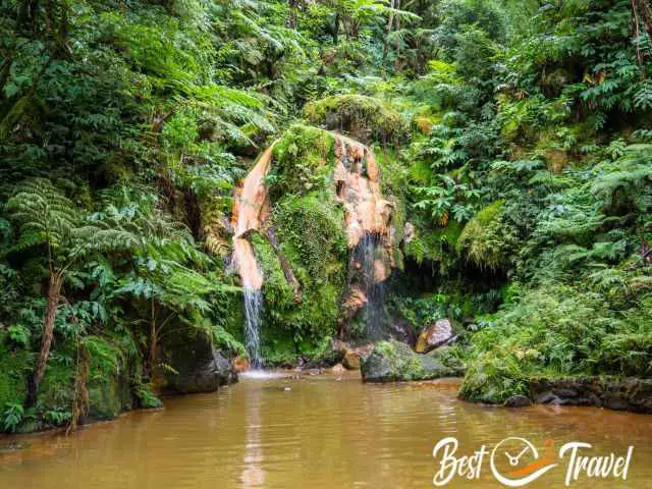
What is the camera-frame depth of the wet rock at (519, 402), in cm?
615.2
